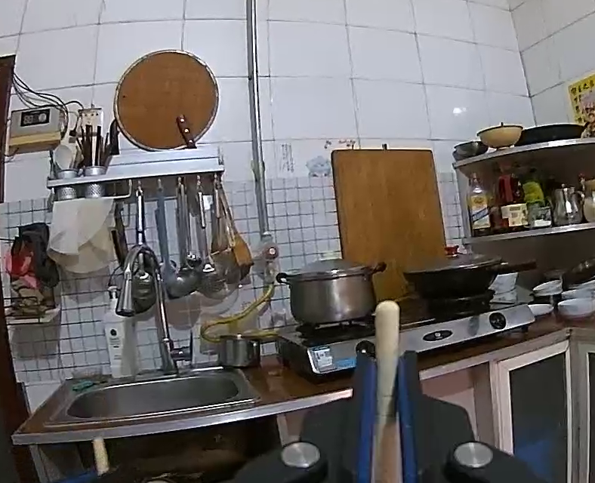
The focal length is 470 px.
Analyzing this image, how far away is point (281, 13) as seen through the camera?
65.96 inches

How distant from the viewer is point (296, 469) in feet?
0.251

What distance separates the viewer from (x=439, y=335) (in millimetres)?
1171

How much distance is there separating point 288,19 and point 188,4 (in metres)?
0.398

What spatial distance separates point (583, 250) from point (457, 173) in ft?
2.071

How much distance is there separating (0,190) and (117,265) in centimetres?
51.1

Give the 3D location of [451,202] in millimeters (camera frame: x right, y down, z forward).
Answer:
(615, -159, 1798)

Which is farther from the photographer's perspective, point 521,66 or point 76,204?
point 521,66

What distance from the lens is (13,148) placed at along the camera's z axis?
4.500 ft

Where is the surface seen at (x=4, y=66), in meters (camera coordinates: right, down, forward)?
(-1.099, -0.618, 1.365)

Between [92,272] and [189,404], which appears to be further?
[92,272]

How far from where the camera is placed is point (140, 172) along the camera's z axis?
141.4 cm

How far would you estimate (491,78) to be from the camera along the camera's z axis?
6.334ft

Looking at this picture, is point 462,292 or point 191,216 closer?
point 462,292

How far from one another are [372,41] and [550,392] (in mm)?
1486

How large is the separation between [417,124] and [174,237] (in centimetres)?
104.4

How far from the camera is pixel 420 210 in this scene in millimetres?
1731

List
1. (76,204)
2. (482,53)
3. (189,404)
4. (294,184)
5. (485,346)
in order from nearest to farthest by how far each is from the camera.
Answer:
(189,404), (485,346), (76,204), (294,184), (482,53)

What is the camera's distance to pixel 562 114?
1.796m

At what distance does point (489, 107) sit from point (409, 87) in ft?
1.373

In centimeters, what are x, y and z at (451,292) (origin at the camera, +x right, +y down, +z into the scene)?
(46.4, 15.6, 134.8)

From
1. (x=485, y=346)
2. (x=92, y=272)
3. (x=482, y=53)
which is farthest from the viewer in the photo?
(x=482, y=53)

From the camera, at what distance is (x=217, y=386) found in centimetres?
118.5
